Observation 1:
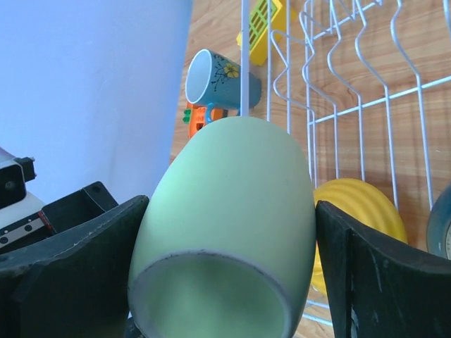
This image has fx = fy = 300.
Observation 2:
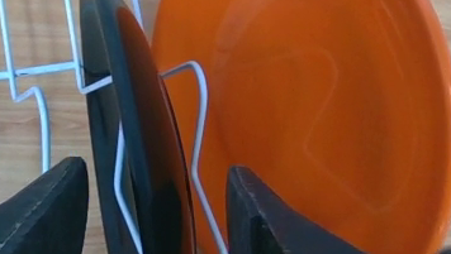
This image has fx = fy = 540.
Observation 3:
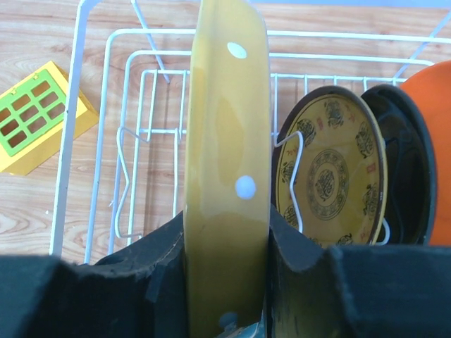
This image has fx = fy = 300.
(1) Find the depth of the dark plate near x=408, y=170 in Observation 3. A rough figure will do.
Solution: 0.17 meters.
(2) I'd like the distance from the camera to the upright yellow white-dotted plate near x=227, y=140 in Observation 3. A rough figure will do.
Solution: 0.08 meters.
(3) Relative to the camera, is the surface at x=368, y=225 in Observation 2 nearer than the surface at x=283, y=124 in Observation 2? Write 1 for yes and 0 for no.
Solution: 1
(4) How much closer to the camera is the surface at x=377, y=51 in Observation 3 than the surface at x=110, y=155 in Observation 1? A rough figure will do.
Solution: 0.42 meters.
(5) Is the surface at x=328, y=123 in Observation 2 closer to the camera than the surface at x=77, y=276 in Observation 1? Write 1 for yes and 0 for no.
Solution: 0
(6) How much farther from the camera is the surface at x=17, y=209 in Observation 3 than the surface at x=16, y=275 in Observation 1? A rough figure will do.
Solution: 0.25 meters.
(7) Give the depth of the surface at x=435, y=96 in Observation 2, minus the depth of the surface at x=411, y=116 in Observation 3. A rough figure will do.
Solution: -0.02 meters.
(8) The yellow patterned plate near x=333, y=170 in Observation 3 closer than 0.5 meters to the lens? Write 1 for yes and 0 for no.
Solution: 1
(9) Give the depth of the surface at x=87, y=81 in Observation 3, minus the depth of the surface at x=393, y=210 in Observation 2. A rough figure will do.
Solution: 0.17 meters.
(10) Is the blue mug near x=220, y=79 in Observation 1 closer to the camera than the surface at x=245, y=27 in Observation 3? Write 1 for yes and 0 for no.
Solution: 0
